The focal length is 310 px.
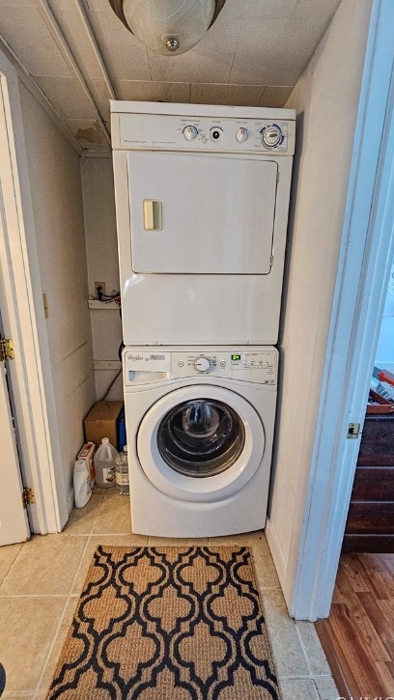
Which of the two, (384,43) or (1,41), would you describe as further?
(1,41)

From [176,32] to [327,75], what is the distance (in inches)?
19.7

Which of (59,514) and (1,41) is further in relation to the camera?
(59,514)

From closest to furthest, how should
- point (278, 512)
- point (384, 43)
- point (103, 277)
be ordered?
point (384, 43) → point (278, 512) → point (103, 277)

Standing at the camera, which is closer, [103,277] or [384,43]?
[384,43]

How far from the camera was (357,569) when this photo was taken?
1.48 meters

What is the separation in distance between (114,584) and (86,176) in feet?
7.92

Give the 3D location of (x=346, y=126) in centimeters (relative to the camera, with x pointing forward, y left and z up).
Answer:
(90, -42, 63)

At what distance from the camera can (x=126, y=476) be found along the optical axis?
1.93 meters

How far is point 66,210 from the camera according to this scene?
1840mm

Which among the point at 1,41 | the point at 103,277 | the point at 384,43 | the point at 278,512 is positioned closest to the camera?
the point at 384,43

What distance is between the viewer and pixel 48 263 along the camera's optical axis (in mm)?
1559

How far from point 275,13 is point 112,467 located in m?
2.21

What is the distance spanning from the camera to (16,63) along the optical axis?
1.23 metres

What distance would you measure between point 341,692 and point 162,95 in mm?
2465

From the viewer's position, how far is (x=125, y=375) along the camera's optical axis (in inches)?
55.4

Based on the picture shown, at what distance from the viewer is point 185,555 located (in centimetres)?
152

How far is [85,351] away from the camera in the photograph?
2.21 m

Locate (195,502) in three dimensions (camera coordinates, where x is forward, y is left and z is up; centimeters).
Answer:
(152, 1, -75)

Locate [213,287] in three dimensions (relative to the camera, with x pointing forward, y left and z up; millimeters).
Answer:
(1380, -74, 274)

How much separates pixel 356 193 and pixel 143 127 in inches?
33.7

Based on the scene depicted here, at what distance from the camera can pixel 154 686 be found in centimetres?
102

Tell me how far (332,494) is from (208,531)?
77cm
